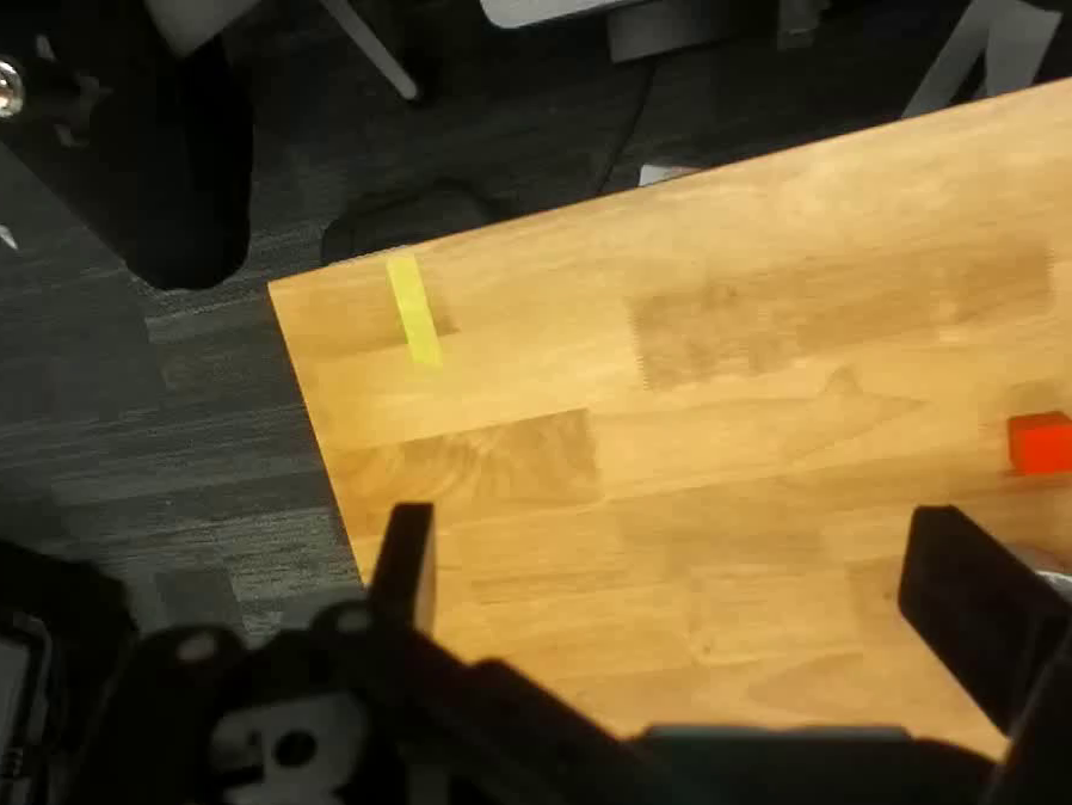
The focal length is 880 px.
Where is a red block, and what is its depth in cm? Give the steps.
Position in the image: (1043, 434)
Endpoints: (1042, 414), (1045, 473)
Apparent size = sqrt((1045 - 1042)^2 + (473 - 414)^2) = 59 px
True size: about 3.9 cm
Depth = focal length * true size / apparent size = 880 * 3.9 / 59 = 58.2 cm
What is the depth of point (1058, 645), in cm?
11.4
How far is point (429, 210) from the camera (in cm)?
137.8
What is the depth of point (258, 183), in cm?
146.8
